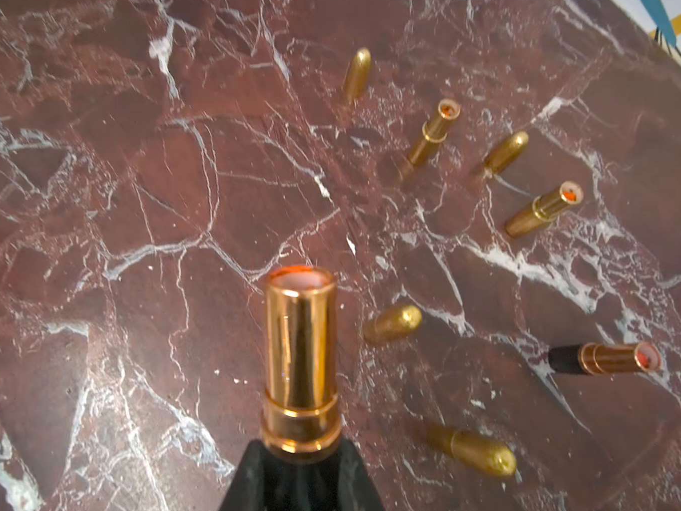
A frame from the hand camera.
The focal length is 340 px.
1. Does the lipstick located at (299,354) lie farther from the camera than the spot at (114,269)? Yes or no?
No
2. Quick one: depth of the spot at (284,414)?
7.4 cm
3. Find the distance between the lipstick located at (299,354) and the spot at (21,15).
43.2 cm
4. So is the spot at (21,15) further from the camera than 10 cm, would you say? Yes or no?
Yes
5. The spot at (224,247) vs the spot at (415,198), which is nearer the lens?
The spot at (224,247)
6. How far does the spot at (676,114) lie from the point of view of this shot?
38.7 cm
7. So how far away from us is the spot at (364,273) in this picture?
27.5 cm
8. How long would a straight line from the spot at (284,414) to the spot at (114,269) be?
23.0 cm
